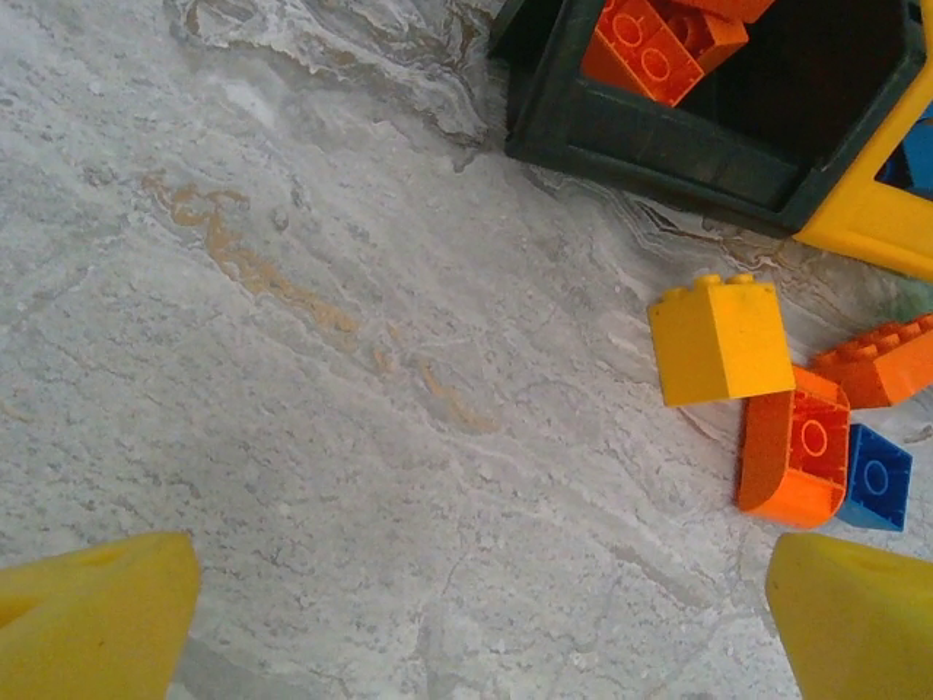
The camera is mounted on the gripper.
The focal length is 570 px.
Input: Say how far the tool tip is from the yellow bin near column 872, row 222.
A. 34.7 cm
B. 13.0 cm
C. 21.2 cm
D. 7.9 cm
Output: C. 21.2 cm
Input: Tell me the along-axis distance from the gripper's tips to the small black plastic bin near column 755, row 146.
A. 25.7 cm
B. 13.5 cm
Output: B. 13.5 cm
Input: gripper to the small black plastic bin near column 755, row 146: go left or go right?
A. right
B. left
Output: A. right
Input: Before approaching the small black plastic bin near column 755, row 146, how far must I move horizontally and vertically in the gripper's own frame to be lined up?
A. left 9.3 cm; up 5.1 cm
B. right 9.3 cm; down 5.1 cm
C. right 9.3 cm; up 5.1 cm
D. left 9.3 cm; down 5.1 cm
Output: C. right 9.3 cm; up 5.1 cm
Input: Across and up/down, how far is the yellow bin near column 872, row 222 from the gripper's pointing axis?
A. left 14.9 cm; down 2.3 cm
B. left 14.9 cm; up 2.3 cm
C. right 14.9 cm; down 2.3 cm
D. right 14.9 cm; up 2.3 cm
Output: D. right 14.9 cm; up 2.3 cm
